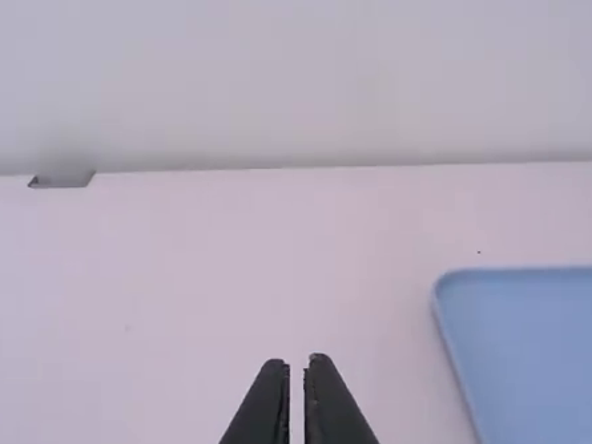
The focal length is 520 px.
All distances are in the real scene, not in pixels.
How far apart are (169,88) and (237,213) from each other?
0.162m

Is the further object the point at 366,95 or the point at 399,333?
the point at 366,95

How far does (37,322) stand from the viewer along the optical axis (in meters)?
0.385

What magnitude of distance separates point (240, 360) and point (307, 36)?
1.092ft

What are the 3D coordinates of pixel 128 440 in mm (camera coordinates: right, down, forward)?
(-97, 126, 307)

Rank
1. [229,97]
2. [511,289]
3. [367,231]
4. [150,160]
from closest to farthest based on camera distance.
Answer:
[511,289] → [367,231] → [229,97] → [150,160]

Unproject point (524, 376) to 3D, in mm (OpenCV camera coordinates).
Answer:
(146, 99, 337)

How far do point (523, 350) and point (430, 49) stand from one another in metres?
0.320

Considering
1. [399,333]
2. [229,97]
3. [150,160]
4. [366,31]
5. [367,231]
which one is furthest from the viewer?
[150,160]

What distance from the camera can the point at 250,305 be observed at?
398 mm

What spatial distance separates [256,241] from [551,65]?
36.6 cm

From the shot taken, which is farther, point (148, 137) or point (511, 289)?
point (148, 137)

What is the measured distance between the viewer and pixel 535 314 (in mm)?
382

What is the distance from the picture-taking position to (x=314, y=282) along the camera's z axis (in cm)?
41.9

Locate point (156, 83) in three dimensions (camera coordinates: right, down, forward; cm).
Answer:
(-14.9, -14.8, 54.7)

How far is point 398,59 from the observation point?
1.767 feet

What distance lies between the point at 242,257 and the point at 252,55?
221 millimetres

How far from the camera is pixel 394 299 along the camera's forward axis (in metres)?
0.402

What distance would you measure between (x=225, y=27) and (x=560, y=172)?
390 millimetres

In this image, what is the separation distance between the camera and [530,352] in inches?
13.86

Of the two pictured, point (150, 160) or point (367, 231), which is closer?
point (367, 231)

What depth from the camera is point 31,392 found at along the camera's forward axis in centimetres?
33.4

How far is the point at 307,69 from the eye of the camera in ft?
1.781
